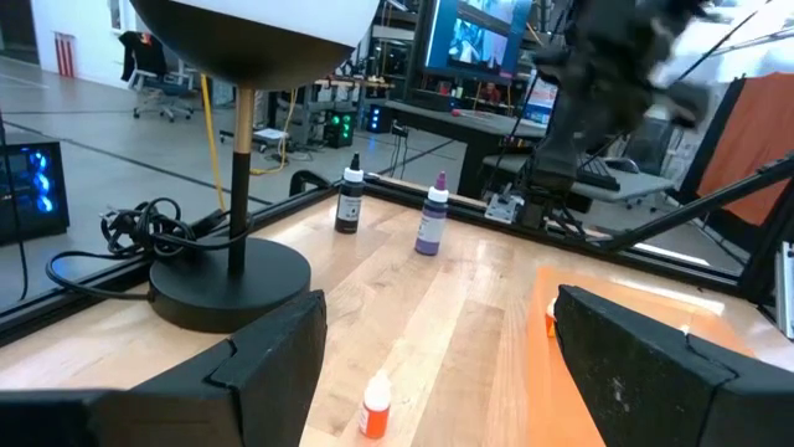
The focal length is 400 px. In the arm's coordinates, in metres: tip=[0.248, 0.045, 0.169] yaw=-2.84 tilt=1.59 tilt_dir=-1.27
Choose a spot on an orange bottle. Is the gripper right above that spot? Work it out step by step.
Orange bottle: pixel (375, 407)
Where the gripper would land: below the image
Error right in the image: about 0.002 m
Error up in the image: about 0.121 m
Image right, in the arm's axes = (cos(yaw), sin(yaw)) = (cos(-2.84), sin(-2.84)) = (-0.955, -0.297)
Image up, in the arm's axes = (-sin(yaw), cos(yaw)) = (0.297, -0.955)
Move = error right * image right + error up * image up = 0.002 * (-0.955, -0.297) + 0.121 * (0.297, -0.955) = (0.034, -0.116) m
Goal = tip + move = (0.248, 0.045) + (0.034, -0.116) = (0.282, -0.071) m
Distance to move = sqrt(0.034^2 + (-0.116)^2) = 0.121 m
Lined up (within 0.02 m)? 0.121 >= 0.02, so no
